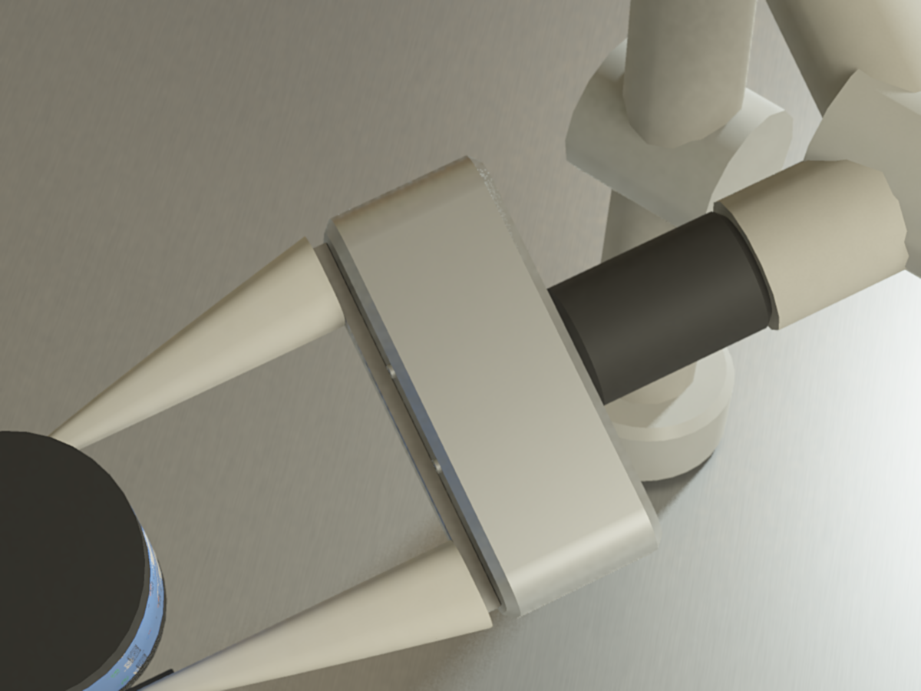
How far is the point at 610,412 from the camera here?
1358 millimetres

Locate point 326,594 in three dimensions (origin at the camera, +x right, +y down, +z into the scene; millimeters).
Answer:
(-56, 104, 1328)

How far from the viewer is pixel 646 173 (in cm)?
125.2

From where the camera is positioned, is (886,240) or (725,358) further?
(725,358)

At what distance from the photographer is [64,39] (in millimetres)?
1534

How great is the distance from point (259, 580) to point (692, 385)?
0.671 feet

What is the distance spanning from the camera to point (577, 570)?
1.023 metres

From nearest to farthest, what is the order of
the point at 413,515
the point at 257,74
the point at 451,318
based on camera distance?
the point at 451,318 < the point at 413,515 < the point at 257,74

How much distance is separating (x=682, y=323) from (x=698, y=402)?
1.083 feet

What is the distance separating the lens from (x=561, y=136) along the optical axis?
151.4 cm

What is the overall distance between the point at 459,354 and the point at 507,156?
1.593ft

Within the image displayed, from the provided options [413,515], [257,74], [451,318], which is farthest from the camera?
[257,74]

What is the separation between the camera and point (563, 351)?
1029 millimetres

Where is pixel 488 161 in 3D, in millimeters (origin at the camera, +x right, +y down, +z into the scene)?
(13, -86, 1500)

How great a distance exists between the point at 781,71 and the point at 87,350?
378 mm

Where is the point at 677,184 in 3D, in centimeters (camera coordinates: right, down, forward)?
(8.5, -6.3, 124.5)

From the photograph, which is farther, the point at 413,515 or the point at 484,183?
the point at 413,515

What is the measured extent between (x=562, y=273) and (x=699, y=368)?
10.6cm

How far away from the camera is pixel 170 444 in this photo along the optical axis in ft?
4.512

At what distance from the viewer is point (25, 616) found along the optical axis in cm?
88.2

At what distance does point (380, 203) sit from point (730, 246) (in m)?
0.115

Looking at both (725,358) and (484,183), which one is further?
(725,358)

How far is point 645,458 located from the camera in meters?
1.363
